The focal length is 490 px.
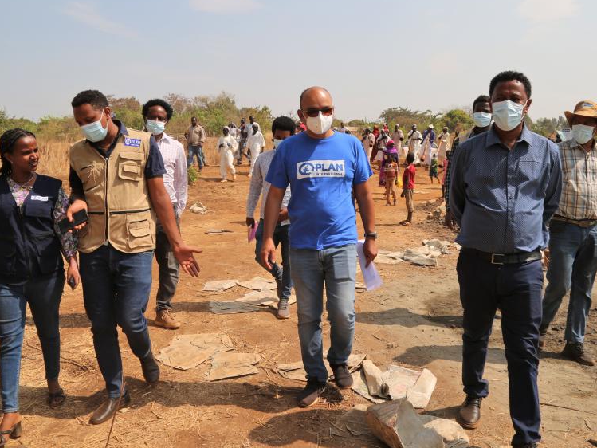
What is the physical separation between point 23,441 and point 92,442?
447mm

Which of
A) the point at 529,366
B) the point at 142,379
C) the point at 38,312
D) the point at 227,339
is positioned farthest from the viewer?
the point at 227,339

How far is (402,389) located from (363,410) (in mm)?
474

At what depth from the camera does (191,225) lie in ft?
36.0

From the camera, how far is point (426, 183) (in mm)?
18742

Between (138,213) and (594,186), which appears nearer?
(138,213)

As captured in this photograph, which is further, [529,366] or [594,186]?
[594,186]

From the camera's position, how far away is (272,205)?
3.45m

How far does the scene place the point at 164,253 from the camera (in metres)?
4.91

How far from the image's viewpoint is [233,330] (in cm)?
490

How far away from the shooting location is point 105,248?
3.18 meters

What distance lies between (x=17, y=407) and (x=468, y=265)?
9.79ft

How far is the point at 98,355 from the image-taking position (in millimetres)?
3323

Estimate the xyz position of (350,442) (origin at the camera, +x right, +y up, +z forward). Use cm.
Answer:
(32, -135, 300)

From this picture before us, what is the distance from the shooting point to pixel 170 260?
194 inches

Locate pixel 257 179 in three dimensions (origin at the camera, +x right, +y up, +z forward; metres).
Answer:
(-0.41, 0.45, 5.00)

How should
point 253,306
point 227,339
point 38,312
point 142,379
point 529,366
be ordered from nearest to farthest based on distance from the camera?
1. point 529,366
2. point 38,312
3. point 142,379
4. point 227,339
5. point 253,306

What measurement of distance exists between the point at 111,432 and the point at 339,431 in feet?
4.82

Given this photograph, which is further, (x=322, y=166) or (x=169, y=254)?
(x=169, y=254)

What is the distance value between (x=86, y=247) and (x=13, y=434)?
49.7 inches

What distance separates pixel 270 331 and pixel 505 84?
10.1 ft

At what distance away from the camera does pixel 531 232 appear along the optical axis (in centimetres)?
278

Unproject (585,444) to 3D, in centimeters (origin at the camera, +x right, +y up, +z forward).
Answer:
(177, -136, 299)
